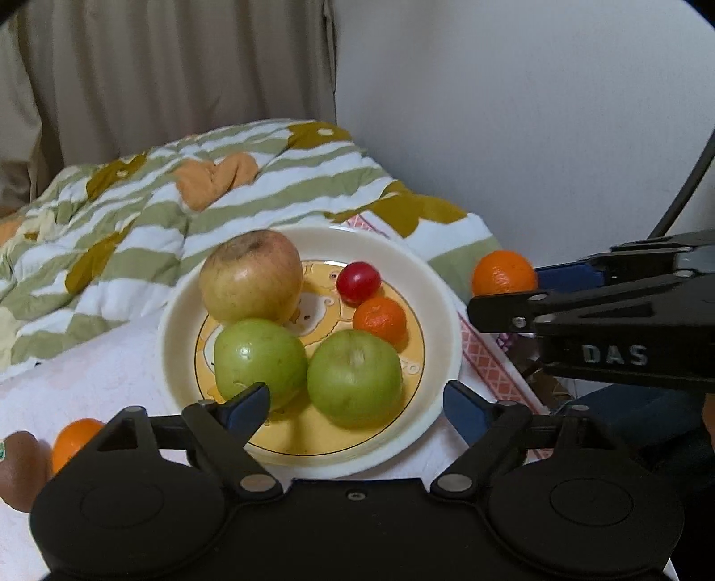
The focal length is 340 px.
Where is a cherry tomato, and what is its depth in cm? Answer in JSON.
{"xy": [358, 281], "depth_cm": 24.1}
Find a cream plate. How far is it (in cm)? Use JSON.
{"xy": [296, 438], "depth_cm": 18.6}
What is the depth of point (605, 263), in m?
0.144
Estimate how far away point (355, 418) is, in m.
0.172
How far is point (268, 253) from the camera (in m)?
0.197
